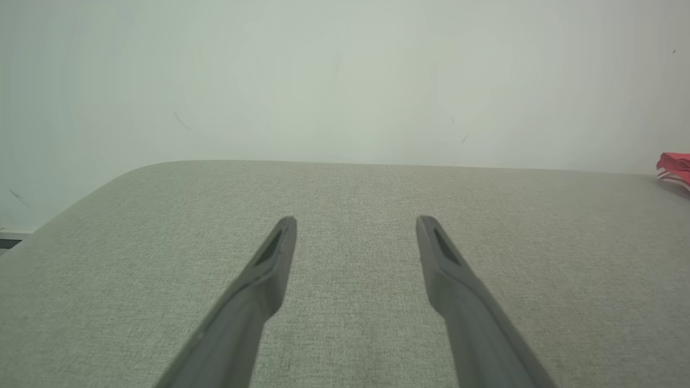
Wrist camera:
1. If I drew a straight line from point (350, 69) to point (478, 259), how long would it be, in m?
0.448 m.
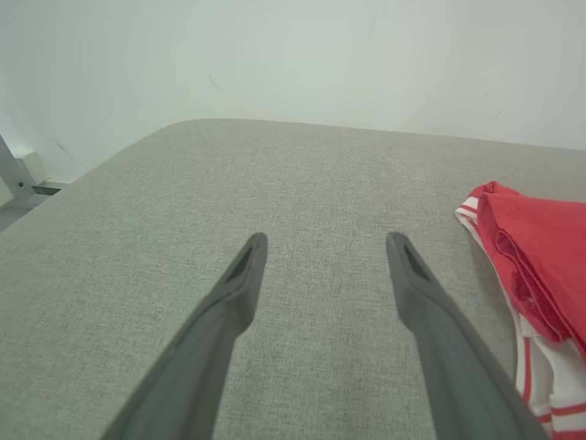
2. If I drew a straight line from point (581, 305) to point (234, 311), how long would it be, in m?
0.190 m.
